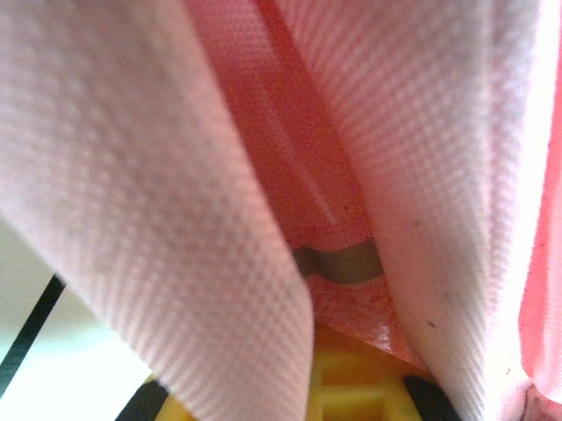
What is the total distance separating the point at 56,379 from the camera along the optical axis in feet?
0.29

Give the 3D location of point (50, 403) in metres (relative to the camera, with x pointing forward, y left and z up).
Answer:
(0.089, 0.059, -0.049)

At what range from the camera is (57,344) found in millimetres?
87

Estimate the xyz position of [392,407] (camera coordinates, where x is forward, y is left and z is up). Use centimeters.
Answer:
(5.6, -1.8, -3.2)

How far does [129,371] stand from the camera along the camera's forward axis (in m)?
0.10

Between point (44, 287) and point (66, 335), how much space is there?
0.048 ft

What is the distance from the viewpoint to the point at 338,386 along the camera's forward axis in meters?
0.06

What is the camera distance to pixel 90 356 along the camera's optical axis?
93mm

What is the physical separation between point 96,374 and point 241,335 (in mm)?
59

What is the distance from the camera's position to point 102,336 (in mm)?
95

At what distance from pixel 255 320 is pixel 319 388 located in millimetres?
16

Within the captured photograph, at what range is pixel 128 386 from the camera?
10.2 cm

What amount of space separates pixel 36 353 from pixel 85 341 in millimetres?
11

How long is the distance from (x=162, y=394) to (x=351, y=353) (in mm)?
37

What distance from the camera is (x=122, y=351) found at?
9.9cm

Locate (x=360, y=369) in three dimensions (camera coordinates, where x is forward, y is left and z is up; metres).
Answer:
(0.067, -0.016, -0.031)

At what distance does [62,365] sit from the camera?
0.09 metres
